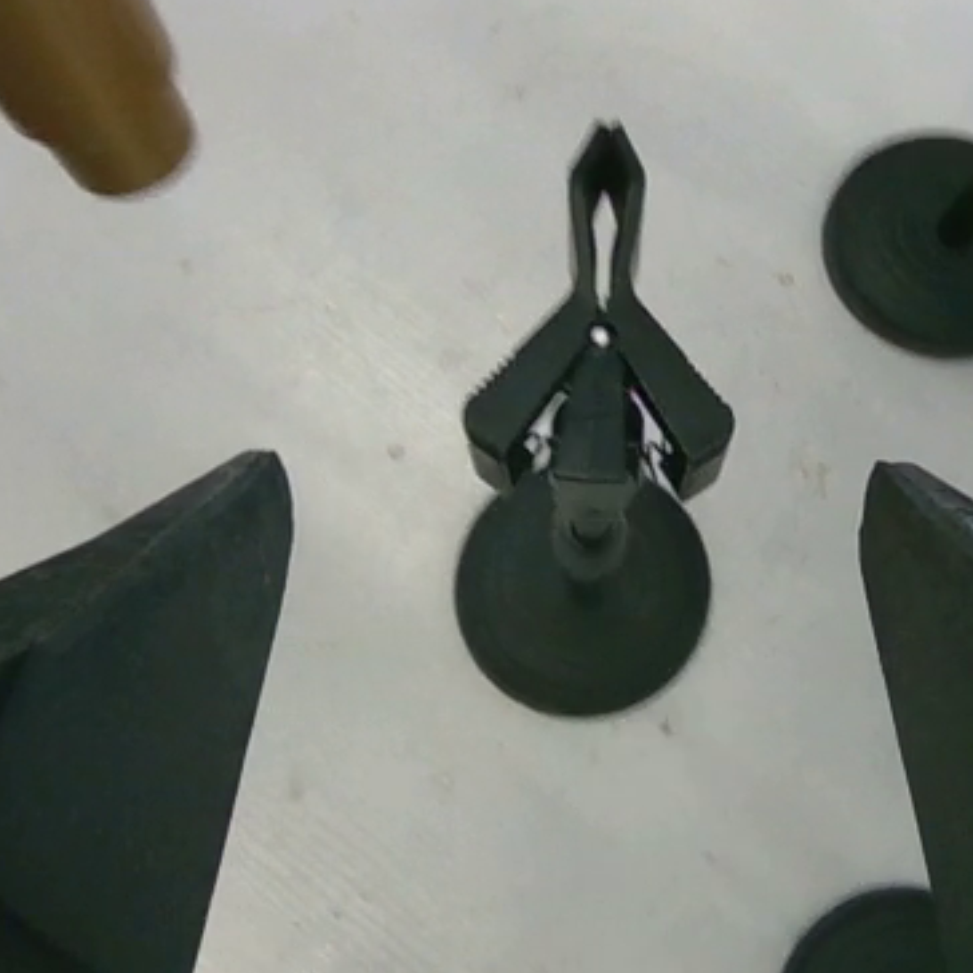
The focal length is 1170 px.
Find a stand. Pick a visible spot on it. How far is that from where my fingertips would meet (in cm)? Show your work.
Where the fingertips would meet: at (572, 477), depth ≈ 14.9 cm
Stand: at (584, 610), depth ≈ 49.0 cm
Forward = object depth - fingertip depth = 49.0 - 14.9 = 34.1 cm
Right of the fingertips ≈ -0.2 cm
Down from the fingertips ≈ 9.8 cm
Straight-line distance = √(forward² + right² + down²) = √(34.1² + (-0.2)² + 9.8²) = 35.5 cm
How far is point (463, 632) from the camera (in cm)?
49.4
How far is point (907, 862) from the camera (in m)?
0.473
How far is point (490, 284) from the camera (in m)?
0.552
